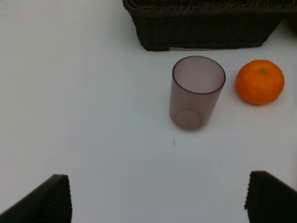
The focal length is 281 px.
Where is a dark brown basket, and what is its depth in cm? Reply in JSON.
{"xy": [204, 32], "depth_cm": 49.1}
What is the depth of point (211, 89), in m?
0.386
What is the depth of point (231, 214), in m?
0.360
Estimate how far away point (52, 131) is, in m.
0.432
